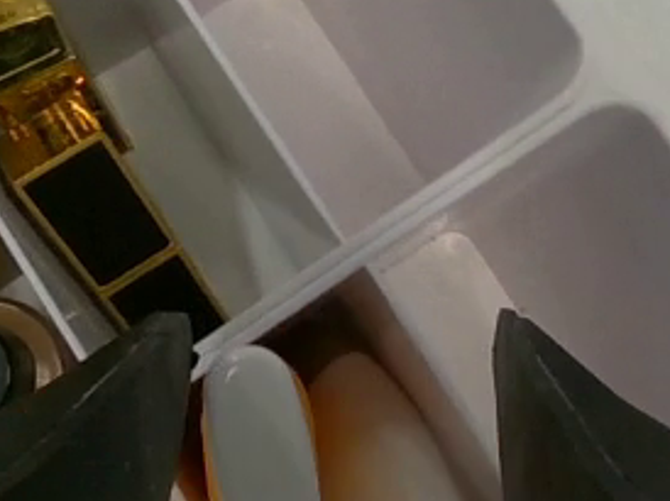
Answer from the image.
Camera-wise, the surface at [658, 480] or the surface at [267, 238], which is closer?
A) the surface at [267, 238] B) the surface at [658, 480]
B
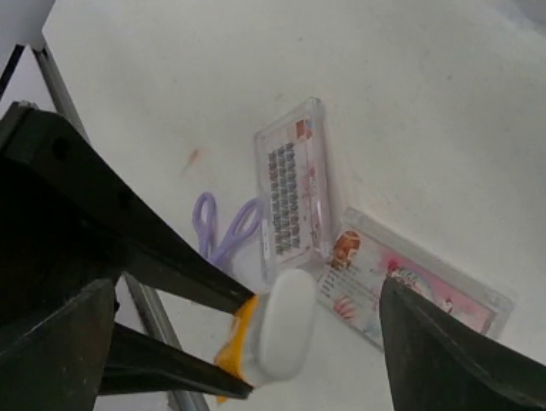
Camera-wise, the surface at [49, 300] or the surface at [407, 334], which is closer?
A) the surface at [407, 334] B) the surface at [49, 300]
A
